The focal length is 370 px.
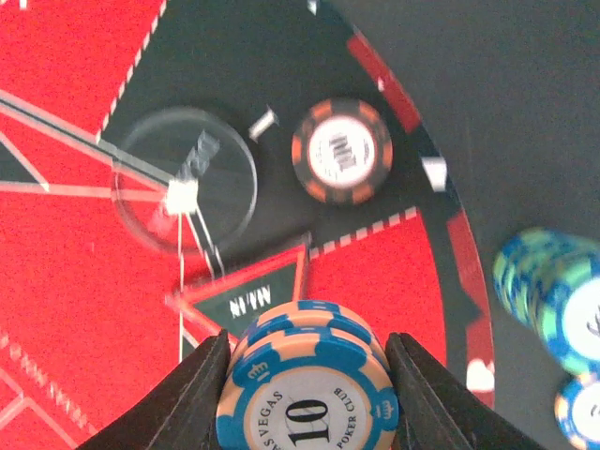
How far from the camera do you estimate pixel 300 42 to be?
0.149 m

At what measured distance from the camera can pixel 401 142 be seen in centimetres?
15.4

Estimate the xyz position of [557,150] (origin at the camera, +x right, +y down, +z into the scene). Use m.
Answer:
(0.111, -0.032, 0.155)

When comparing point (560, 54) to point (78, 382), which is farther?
point (78, 382)

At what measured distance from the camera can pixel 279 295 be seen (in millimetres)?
152

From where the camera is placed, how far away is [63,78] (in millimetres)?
154

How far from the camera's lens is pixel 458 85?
152mm

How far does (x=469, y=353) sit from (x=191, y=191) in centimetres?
14.2

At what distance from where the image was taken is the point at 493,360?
16.4cm

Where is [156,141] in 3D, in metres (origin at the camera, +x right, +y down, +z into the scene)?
(-0.059, -0.036, 0.153)

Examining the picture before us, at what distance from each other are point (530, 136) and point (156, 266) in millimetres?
171

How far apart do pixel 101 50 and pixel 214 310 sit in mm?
119

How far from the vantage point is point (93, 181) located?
0.159 m

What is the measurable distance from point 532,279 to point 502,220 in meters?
0.035

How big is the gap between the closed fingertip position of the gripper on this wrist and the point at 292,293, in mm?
57

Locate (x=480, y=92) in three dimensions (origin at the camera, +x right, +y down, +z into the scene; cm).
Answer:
(7.7, -5.6, 15.2)

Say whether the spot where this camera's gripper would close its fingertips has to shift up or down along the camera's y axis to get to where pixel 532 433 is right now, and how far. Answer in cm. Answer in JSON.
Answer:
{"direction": "down", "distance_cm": 6.4}

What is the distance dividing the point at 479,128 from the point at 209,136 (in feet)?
0.373

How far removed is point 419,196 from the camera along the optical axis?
0.156 metres

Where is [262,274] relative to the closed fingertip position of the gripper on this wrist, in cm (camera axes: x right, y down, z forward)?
(-1.6, -1.4, 5.6)

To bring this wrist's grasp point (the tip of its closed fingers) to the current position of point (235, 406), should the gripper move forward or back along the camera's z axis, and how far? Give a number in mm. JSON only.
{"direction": "back", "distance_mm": 19}

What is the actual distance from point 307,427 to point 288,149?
4.23 inches

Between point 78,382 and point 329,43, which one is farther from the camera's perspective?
point 78,382

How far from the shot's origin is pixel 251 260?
0.524 feet
